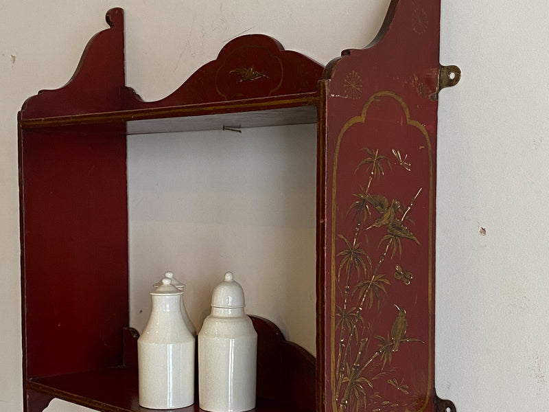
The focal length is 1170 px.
Give the depth of the domed lid near x=228, y=293 relative to the camera.

around 5.3 ft

Estimate, in the real 3D scene, the distance from the shelf board near x=196, y=115 to the domed lid near x=228, y=293.

around 0.9 ft

How far from the white ceramic jar near x=166, y=353 is the spot at x=306, y=266?

around 0.8 ft

Quick one: depth of the shelf board near x=196, y=115?

around 5.0 ft

